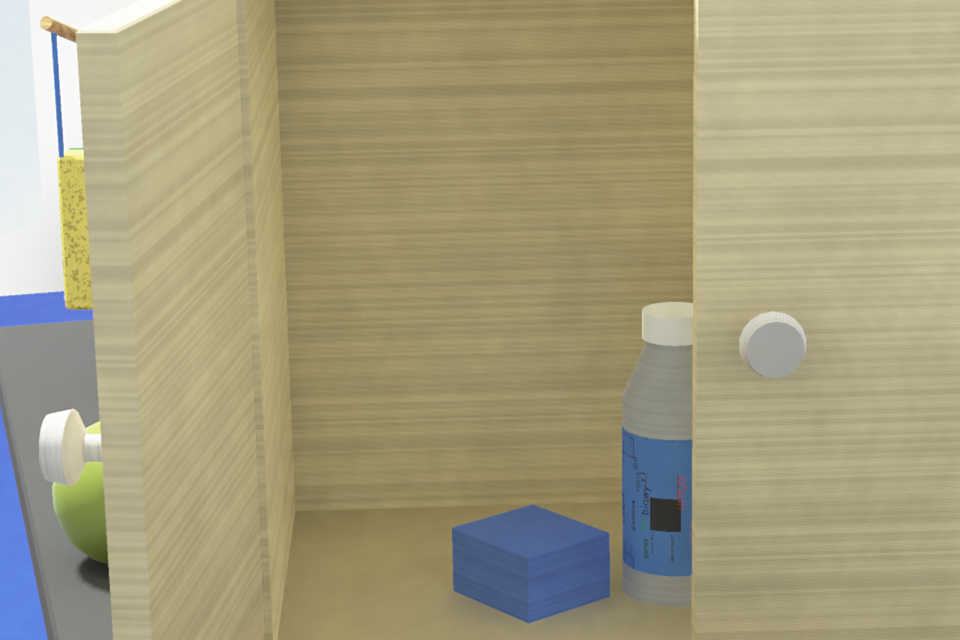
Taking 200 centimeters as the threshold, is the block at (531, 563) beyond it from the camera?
No.
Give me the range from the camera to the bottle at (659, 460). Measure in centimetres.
106.5
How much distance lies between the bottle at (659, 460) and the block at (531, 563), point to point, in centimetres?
7.5
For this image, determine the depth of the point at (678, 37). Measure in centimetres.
116.7
